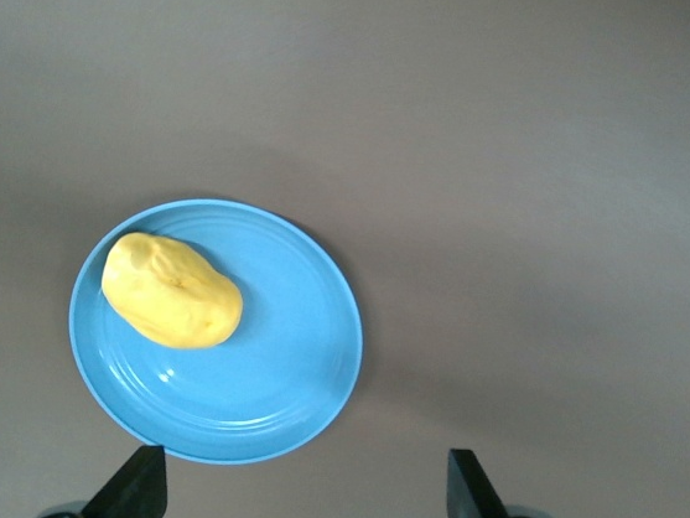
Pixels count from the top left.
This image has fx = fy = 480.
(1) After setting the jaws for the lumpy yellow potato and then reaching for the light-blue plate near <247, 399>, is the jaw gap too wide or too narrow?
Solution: too narrow
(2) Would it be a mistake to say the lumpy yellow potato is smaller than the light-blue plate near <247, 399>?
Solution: no
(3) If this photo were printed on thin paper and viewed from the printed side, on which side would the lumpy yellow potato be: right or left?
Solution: left
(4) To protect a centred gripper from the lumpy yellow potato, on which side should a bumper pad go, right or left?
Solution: left
